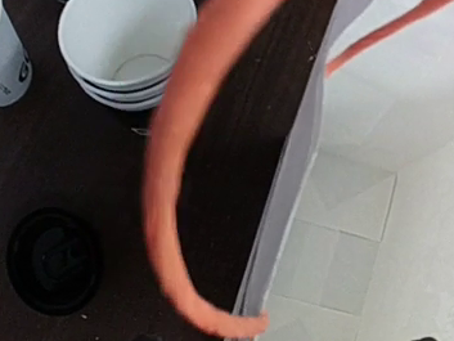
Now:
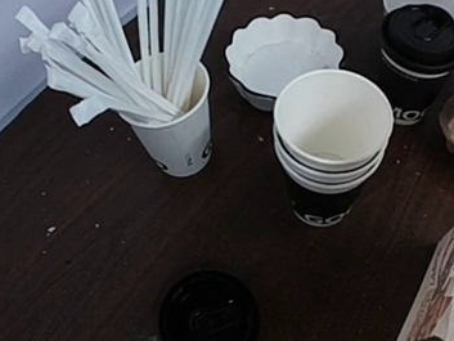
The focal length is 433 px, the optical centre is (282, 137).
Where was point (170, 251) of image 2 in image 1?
[7, 191]
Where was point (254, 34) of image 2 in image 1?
out of view
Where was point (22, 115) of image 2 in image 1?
out of view
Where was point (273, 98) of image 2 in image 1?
hidden
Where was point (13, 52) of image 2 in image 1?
out of view
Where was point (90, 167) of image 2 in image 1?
out of view
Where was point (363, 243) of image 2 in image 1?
[202, 147]
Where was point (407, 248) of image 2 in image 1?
[251, 147]
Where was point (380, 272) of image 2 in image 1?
[224, 177]
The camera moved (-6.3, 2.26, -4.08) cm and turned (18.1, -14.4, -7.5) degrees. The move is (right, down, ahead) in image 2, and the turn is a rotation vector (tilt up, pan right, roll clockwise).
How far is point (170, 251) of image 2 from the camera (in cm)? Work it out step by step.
Same point in image 1: (7, 191)
Lens distortion: too large to triangulate
Depth: about 40.2 cm
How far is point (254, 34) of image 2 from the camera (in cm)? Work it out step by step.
Same point in image 1: out of view, so can't triangulate
Depth: about 52.6 cm
